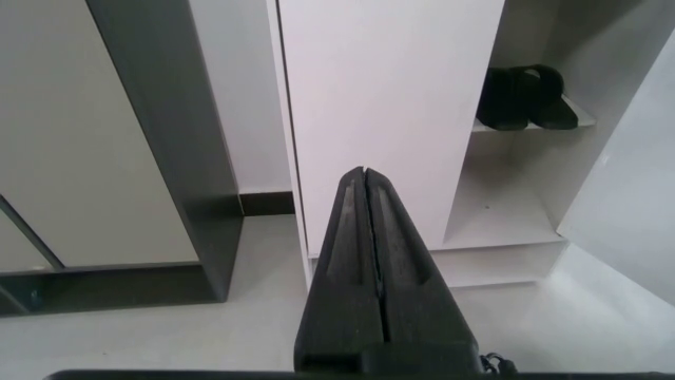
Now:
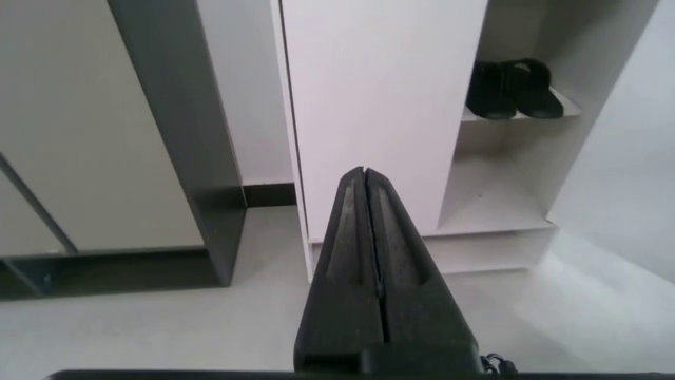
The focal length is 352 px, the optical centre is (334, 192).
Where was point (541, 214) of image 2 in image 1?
[551, 228]
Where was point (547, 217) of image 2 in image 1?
[558, 231]
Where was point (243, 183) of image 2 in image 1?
[239, 191]
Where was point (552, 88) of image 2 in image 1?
[564, 96]
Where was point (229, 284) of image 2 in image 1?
[225, 299]
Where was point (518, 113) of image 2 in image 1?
[530, 124]
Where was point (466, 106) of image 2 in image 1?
[477, 115]
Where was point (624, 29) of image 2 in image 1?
[647, 35]
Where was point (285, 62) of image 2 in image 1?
[283, 72]
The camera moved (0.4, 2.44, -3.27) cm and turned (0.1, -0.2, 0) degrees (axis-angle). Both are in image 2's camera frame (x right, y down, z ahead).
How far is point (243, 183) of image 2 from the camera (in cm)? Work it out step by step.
In image 1: (239, 191)
Lens distortion: small
With the camera's turn undone = (239, 191) rotated by (-0.1, 0.2, 0) degrees = (240, 192)
Shift in y = 192 − 183 = 9 px, too small to triangulate
Estimated depth ≈ 91.1 cm
